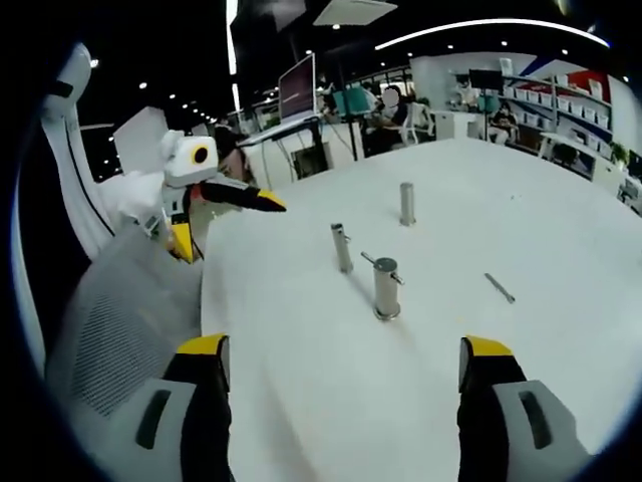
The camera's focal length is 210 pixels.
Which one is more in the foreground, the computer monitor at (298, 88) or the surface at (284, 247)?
The surface at (284, 247) is nearer.

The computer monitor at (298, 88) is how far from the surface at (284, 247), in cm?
It comes to 68.1 centimetres.

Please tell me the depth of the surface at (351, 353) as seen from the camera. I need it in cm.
It's 17.3 centimetres away.

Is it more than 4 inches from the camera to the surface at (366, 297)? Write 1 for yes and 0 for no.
1

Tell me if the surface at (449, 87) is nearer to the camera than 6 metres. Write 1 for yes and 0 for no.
1

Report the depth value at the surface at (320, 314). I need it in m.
About 0.216 metres.

